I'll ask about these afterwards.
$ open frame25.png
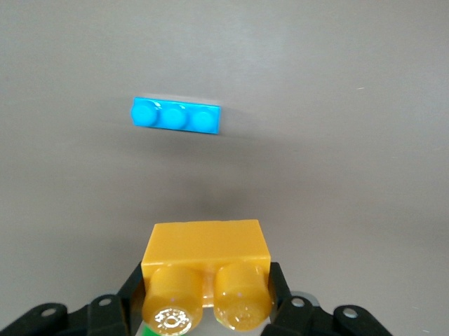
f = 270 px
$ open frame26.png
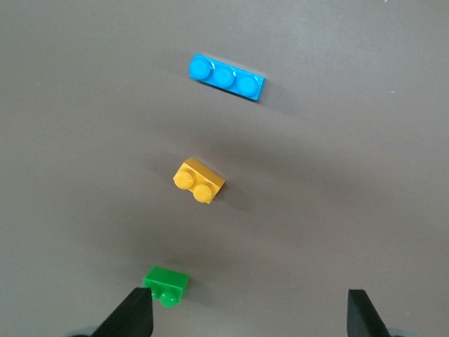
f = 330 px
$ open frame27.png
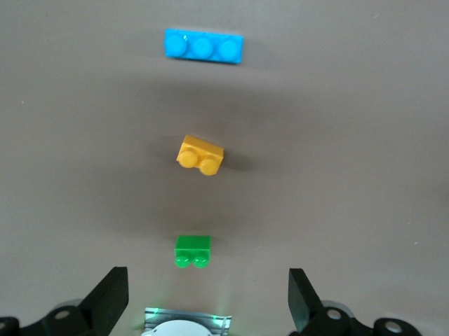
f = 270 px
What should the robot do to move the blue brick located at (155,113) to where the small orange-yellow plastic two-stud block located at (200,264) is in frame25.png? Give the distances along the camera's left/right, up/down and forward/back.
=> right by 6.3cm; down by 10.6cm; back by 15.8cm
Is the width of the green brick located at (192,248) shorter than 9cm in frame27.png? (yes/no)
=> yes
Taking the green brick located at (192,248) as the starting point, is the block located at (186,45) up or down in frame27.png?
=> up
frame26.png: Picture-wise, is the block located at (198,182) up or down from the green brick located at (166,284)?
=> up
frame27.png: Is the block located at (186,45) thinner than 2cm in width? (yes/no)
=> no
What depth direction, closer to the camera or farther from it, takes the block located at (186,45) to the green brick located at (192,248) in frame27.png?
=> farther
